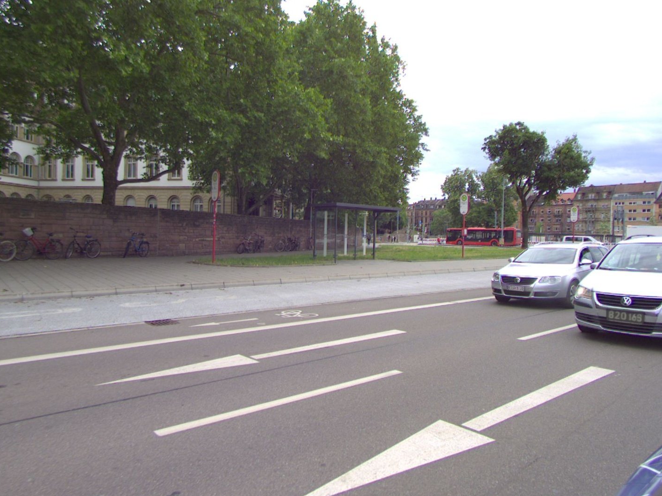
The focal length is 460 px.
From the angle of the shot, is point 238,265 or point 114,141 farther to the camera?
point 114,141

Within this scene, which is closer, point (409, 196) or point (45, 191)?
point (409, 196)

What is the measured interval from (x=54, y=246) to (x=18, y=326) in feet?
36.2

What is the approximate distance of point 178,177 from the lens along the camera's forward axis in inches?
2019

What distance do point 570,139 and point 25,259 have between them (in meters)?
41.6

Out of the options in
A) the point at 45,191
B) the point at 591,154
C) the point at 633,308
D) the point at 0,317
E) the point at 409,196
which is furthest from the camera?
the point at 45,191

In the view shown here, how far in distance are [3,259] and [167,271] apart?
6.33 m

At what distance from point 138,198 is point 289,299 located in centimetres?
4635

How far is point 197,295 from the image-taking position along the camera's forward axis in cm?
1113

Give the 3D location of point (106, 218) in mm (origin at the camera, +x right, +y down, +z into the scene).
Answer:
(-9556, -1199, 18815)

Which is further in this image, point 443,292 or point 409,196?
point 409,196

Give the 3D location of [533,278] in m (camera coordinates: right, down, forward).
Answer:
(4.60, 0.66, 11.24)

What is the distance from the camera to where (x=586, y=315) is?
7829mm

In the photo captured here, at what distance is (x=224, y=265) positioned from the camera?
17.2 metres

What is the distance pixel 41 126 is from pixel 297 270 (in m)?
19.1

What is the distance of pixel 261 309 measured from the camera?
995cm

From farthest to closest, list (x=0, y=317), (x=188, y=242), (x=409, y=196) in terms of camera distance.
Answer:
(x=409, y=196), (x=188, y=242), (x=0, y=317)

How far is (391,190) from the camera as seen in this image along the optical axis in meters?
47.9

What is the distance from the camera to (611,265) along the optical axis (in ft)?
28.2

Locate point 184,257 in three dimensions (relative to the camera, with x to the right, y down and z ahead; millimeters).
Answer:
(-6810, 438, 20964)

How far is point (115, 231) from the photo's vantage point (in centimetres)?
1926

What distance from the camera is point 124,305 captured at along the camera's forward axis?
9.50m

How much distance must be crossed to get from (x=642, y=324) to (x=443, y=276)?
1120 centimetres
